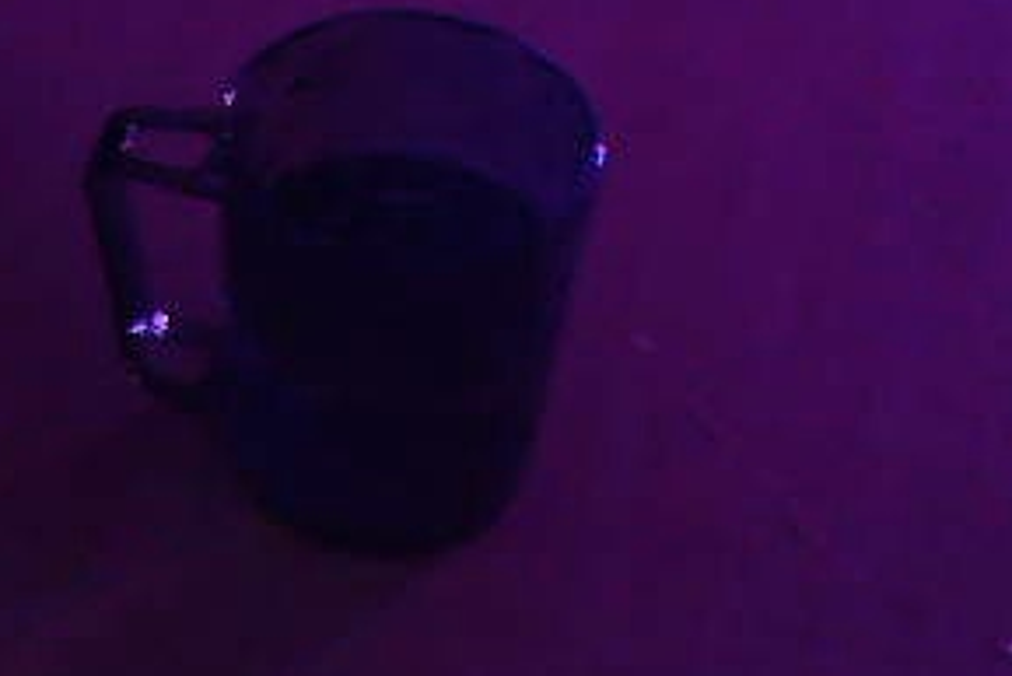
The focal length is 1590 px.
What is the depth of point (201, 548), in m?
0.36
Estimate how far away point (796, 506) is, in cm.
37.3
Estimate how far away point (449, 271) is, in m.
0.31
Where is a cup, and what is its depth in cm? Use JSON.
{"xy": [400, 166], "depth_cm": 35.9}
